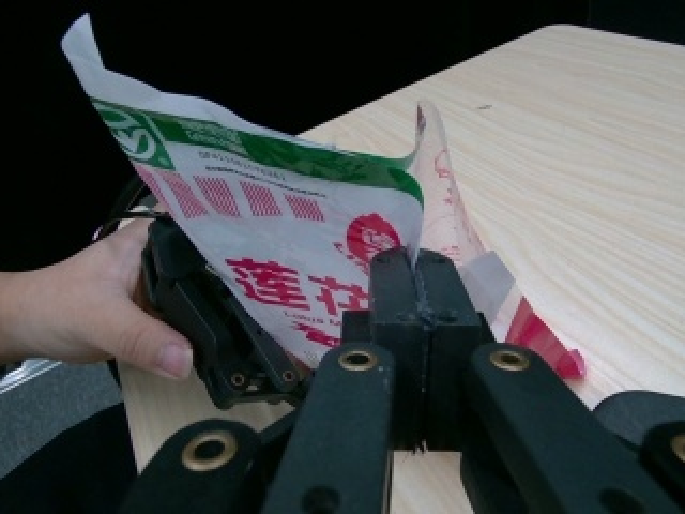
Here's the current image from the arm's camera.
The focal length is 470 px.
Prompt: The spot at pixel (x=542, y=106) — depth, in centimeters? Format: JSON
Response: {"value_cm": 42.9}

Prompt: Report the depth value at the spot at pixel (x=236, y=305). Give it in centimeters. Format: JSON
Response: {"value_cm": 20.9}

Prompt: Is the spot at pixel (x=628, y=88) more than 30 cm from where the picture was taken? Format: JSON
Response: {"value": true}

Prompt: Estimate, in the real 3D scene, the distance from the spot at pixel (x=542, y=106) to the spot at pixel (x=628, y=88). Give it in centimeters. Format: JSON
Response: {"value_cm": 8.0}

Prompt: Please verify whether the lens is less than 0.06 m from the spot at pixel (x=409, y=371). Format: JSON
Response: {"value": false}

